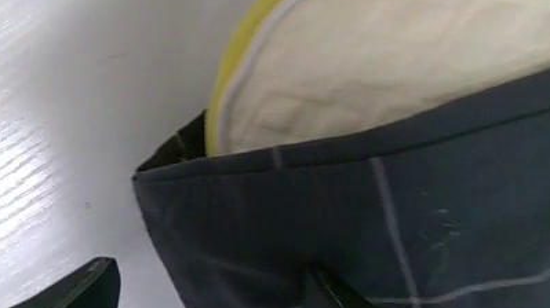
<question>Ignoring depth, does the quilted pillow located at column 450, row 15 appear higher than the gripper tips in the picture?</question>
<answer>Yes.</answer>
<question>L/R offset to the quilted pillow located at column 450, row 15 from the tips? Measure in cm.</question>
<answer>Estimate: 6 cm to the right.</answer>
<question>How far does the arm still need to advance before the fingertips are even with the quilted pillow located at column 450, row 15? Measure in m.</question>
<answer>0.04 m ahead.</answer>
